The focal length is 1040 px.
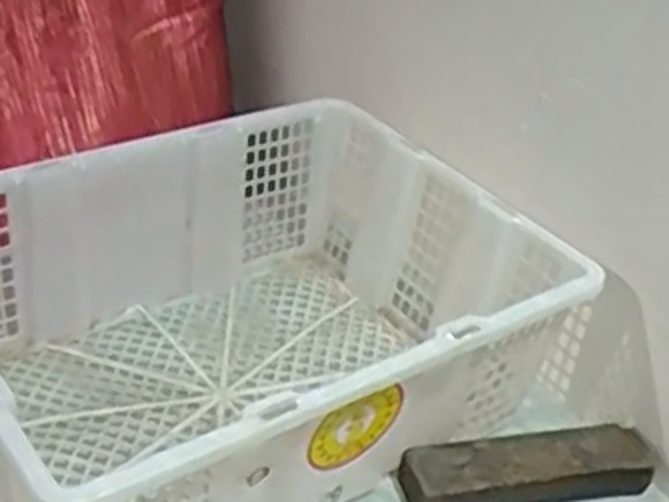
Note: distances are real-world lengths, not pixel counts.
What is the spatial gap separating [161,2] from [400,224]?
367 millimetres

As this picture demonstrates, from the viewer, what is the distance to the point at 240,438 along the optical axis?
0.623 meters

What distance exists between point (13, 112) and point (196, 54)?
0.686 feet

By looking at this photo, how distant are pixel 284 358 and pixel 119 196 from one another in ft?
0.676

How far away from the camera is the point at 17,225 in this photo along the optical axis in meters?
0.839

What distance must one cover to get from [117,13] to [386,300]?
1.343 feet

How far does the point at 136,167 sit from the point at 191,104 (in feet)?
0.875

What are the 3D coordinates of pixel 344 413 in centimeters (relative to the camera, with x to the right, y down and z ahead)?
(0.6, 11.0, 70.4)

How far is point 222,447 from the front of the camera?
2.023 ft

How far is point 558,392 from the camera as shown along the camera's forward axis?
922mm

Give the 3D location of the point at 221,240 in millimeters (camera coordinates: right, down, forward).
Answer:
(-110, -10, 996)

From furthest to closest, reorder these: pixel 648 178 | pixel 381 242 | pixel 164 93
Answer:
pixel 164 93 > pixel 381 242 > pixel 648 178

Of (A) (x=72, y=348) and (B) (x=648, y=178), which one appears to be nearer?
(B) (x=648, y=178)

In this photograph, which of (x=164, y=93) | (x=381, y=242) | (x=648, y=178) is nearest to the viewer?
(x=648, y=178)

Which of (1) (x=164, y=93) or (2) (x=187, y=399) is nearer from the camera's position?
(2) (x=187, y=399)

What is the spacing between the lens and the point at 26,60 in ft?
3.427

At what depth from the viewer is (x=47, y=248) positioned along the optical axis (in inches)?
34.27

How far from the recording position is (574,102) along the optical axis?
2.813 feet

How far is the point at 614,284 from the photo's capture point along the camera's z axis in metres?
0.861

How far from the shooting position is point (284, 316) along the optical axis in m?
0.981

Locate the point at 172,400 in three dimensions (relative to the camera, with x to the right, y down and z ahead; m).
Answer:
(-0.136, 0.126, 0.862)

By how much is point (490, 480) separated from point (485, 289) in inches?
6.86

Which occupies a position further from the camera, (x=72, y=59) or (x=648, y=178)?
(x=72, y=59)
